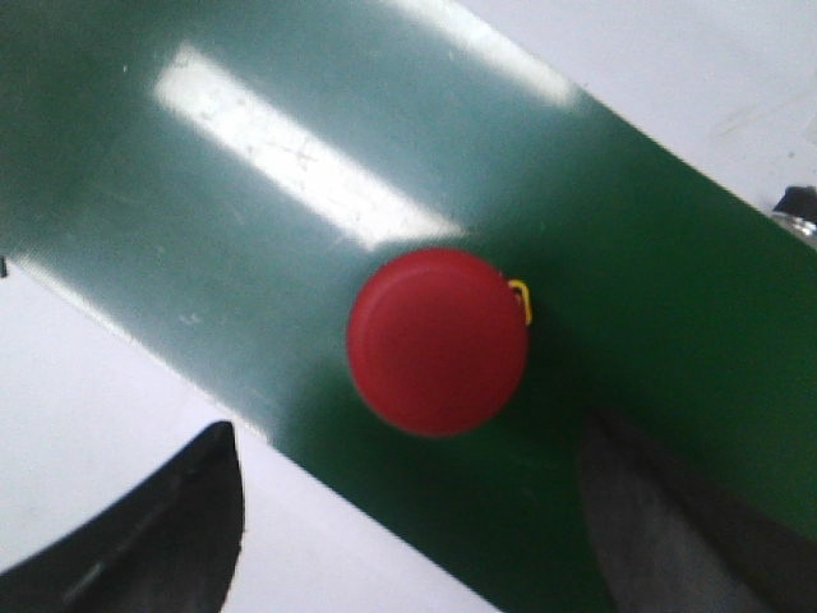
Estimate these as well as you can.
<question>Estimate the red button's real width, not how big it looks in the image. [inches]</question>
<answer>Approx. 1.6 inches</answer>
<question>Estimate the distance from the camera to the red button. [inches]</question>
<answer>Approx. 5.6 inches</answer>
